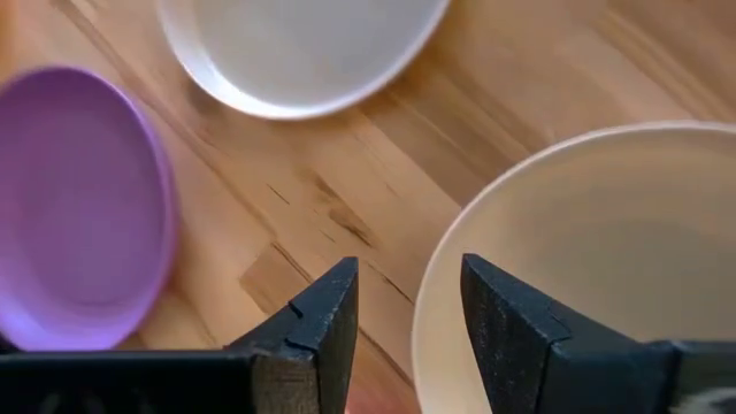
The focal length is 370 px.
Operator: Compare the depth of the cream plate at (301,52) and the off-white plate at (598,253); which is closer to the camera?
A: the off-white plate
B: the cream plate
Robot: A
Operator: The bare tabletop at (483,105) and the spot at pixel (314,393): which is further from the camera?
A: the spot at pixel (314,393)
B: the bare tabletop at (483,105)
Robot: B
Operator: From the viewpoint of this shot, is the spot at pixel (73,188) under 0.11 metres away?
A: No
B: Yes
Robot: A
